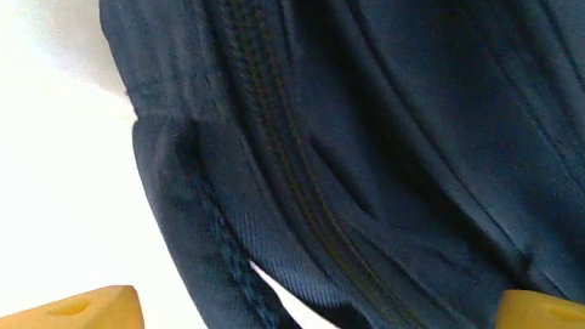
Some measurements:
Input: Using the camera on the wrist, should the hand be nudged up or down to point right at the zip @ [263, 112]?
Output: up
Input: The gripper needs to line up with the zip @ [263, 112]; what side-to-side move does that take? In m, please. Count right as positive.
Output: -0.009
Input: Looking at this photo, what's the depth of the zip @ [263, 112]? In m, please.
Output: 0.077
